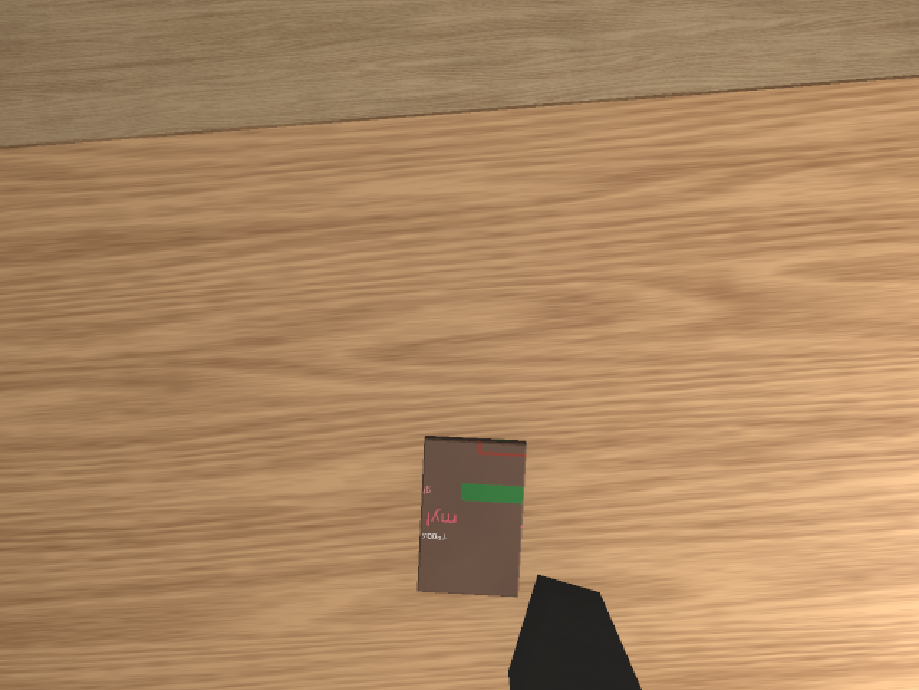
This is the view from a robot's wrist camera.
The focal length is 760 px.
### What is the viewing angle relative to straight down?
around 4 deg

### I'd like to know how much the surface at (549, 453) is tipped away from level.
around 0 deg

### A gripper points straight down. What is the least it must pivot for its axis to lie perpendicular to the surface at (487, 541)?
around 0 deg

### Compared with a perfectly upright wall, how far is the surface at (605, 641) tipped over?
around 0 deg

